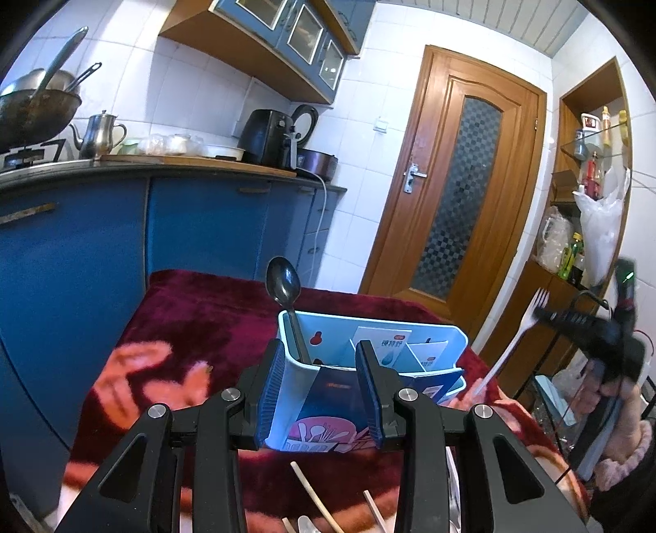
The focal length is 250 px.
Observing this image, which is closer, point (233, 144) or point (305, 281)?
point (233, 144)

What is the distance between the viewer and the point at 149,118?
0.642 metres

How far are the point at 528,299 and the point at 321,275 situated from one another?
127.8 cm

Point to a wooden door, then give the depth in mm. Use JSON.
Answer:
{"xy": [459, 185], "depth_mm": 1215}

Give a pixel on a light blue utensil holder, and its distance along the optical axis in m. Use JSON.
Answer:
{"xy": [414, 361], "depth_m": 0.213}

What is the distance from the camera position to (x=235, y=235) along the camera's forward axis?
28.51 inches

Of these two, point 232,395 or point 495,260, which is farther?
point 495,260

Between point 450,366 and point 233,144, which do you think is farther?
point 233,144

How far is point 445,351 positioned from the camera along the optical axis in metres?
0.248

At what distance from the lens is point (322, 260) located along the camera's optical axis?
1.652 metres

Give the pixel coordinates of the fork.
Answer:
(513,340)

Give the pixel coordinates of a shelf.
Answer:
[591, 172]

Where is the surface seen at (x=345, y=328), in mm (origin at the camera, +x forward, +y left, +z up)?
(208, -19, -39)

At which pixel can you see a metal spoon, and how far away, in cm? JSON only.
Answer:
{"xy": [284, 283], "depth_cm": 18.8}

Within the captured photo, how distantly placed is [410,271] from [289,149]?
0.964 m

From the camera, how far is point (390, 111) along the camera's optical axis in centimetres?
122.8

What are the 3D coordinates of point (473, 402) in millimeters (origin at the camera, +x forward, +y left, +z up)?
(305, -231, -186)

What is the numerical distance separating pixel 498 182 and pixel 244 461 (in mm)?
1612

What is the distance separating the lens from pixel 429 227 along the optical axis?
134.5 centimetres

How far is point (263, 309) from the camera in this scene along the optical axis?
15.24 inches

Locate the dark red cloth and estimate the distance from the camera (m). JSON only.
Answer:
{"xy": [197, 328], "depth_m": 0.298}

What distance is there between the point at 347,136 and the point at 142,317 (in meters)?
1.484

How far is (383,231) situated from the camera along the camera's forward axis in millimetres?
1445
